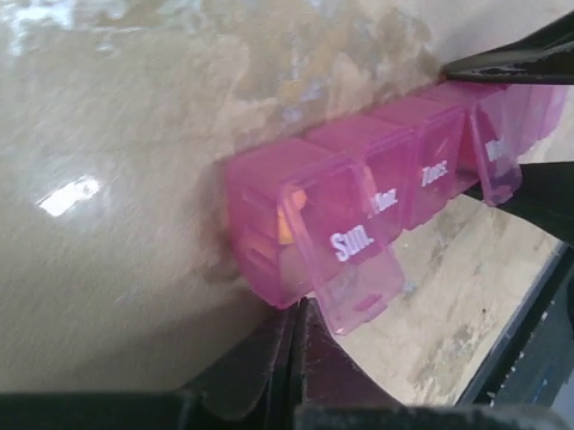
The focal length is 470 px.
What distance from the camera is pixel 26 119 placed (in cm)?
9.4

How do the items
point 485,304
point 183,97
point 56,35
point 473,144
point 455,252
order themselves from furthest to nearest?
point 485,304 > point 455,252 > point 473,144 > point 183,97 > point 56,35

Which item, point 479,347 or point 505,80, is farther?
point 479,347

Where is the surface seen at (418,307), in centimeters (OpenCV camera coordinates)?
(6.1, 4.3, 21.2)

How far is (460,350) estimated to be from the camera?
25.4 cm

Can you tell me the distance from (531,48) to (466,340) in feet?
0.53

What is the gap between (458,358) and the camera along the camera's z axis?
0.26m

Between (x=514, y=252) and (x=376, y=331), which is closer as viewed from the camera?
(x=376, y=331)

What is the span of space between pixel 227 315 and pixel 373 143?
0.211ft

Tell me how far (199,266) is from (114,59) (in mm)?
54

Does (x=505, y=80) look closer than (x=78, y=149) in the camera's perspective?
No

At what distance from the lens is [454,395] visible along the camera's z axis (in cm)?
26.1

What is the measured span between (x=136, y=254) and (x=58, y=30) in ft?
0.16

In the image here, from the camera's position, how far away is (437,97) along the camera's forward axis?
0.532ft

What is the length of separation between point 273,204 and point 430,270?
12.8 centimetres

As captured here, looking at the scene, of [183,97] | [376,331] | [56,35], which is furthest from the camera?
[376,331]

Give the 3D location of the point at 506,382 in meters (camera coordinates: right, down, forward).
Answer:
(0.152, 0.117, 0.309)

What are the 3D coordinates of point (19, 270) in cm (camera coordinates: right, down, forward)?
(-5.4, 1.1, 9.8)

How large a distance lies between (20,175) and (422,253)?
0.522 ft

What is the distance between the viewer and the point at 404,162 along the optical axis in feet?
0.45

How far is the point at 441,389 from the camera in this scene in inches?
9.74

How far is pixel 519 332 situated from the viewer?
1.062 feet

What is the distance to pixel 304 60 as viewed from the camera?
13.8 cm
